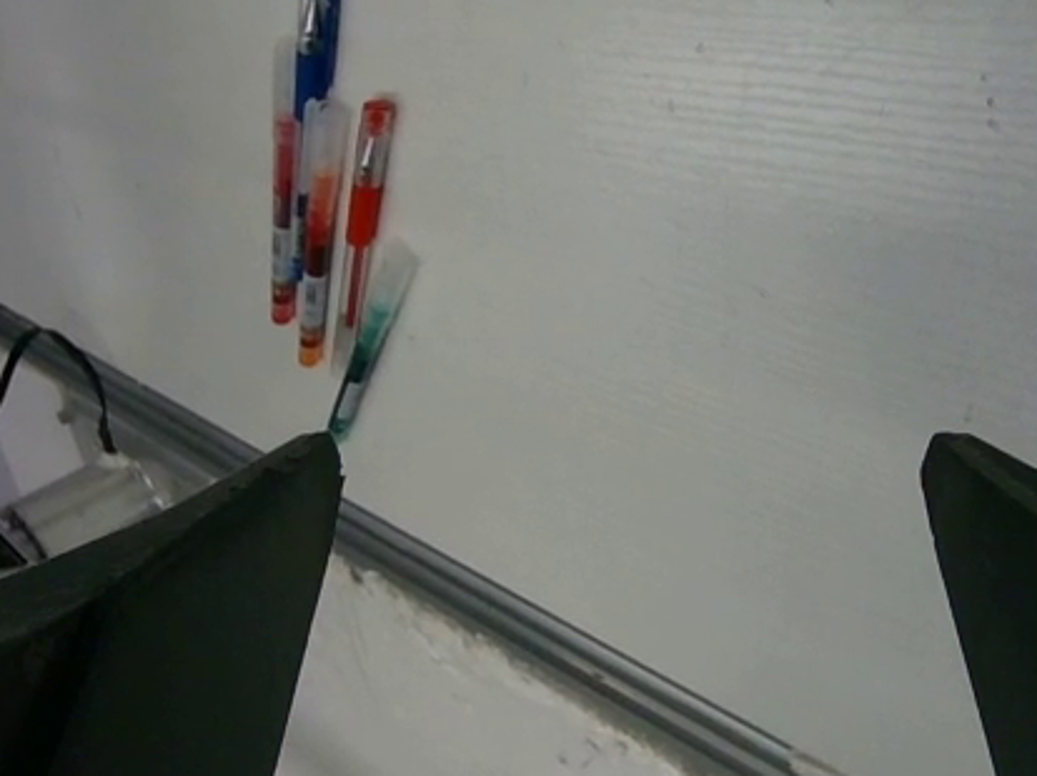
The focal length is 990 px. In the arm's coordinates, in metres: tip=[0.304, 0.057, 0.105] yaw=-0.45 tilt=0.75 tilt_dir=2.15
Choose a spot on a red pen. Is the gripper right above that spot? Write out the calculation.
Red pen: at (374, 128)
Spot straight below the gripper: (945, 218)
Offset right in the picture: about -0.208 m
Offset up in the picture: about -0.016 m (measured in the arm's xy plane; from this camera angle, the point appears above the landing spot)
Picture right, in the arm's axes = (cos(yaw), sin(yaw)) = (cos(-0.45), sin(-0.45)) = (0.900, -0.435)
Picture up, in the arm's axes = (-sin(yaw), cos(yaw)) = (0.435, 0.900)
Move = offset right * picture right + offset up * picture up = -0.208 * (0.900, -0.435) + (-0.016) * (0.435, 0.900) = (-0.194, 0.076) m
Target = tip + move = (0.304, 0.057) + (-0.194, 0.076) = (0.110, 0.133) m
Length of the move = sqrt((-0.194)^2 + 0.076^2) = 0.208 m
Lined up (within 0.02 m)? 0.208 >= 0.02, so no
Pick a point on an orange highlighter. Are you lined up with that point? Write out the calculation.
Orange highlighter: at (324, 121)
Spot straight below the gripper: (945, 218)
Offset right in the picture: about -0.241 m
Offset up in the picture: about -0.020 m (measured in the arm's xy plane; from this camera angle, the point appears above the landing spot)
Picture right, in the arm's axes = (cos(yaw), sin(yaw)) = (cos(-0.45), sin(-0.45)) = (0.900, -0.435)
Picture up, in the arm's axes = (-sin(yaw), cos(yaw)) = (0.435, 0.900)
Move = offset right * picture right + offset up * picture up = -0.241 * (0.900, -0.435) + (-0.020) * (0.435, 0.900) = (-0.226, 0.087) m
Target = tip + move = (0.304, 0.057) + (-0.226, 0.087) = (0.078, 0.144) m
Length of the move = sqrt((-0.226)^2 + 0.087^2) = 0.242 m
Lined up (within 0.02 m)? 0.242 >= 0.02, so no
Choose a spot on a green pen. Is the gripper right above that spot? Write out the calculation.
Green pen: at (392, 271)
Spot straight below the gripper: (945, 218)
Offset right in the picture: about -0.214 m
Offset up in the picture: about -0.076 m
Picture right, in the arm's axes = (cos(yaw), sin(yaw)) = (cos(-0.45), sin(-0.45)) = (0.900, -0.435)
Picture up, in the arm's axes = (-sin(yaw), cos(yaw)) = (0.435, 0.900)
Move = offset right * picture right + offset up * picture up = -0.214 * (0.900, -0.435) + (-0.076) * (0.435, 0.900) = (-0.226, 0.025) m
Target = tip + move = (0.304, 0.057) + (-0.226, 0.025) = (0.078, 0.082) m
Length of the move = sqrt((-0.226)^2 + 0.025^2) = 0.227 m
Lined up (within 0.02 m)? 0.227 >= 0.02, so no
